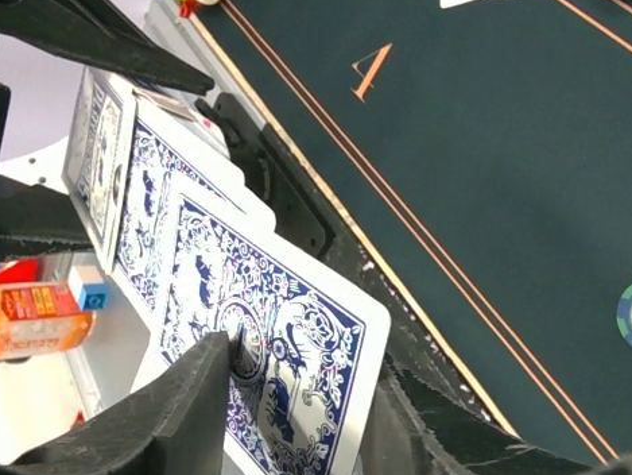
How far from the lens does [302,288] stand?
0.403 ft

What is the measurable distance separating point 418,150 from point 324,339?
29.4 cm

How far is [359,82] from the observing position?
1.422 ft

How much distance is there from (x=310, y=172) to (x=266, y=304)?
350mm

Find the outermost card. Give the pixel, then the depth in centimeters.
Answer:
(280, 400), 12.8 centimeters

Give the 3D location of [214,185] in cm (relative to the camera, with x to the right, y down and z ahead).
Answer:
(-2.6, -1.3, 15.0)

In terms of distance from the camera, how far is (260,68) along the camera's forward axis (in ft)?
1.71

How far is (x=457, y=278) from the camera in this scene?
1.220 feet

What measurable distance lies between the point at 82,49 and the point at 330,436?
15.2 cm

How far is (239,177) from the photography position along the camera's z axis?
14.4cm

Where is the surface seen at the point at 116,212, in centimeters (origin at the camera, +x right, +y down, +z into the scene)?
(-6.9, -0.8, 19.9)

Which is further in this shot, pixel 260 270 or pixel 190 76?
pixel 190 76

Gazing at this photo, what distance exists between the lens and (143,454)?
0.07m

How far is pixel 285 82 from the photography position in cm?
49.6

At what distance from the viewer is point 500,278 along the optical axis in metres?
0.35

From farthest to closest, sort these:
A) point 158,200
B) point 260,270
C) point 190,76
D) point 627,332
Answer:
point 627,332 > point 190,76 > point 158,200 > point 260,270

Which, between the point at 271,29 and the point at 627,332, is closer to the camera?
the point at 627,332

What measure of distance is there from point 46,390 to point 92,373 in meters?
1.67
